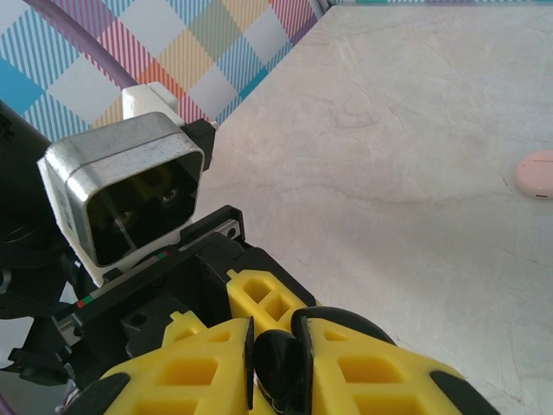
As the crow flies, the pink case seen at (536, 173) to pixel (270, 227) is 30.7 cm.
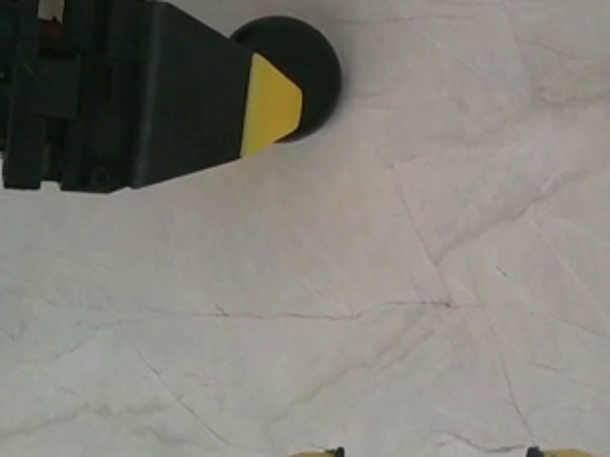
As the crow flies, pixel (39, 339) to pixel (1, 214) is 6.7 cm.
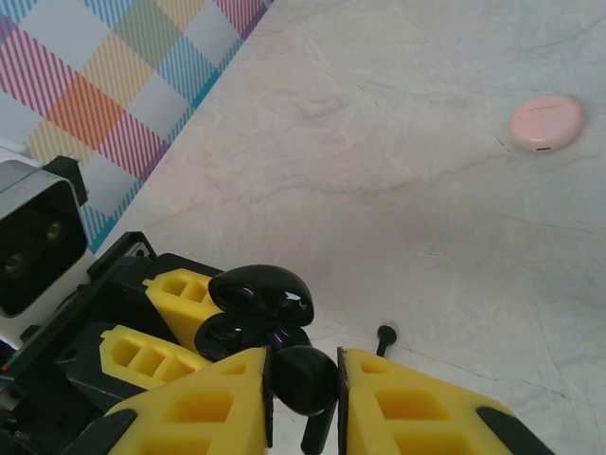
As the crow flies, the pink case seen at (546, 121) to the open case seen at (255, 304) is 27.9 cm.
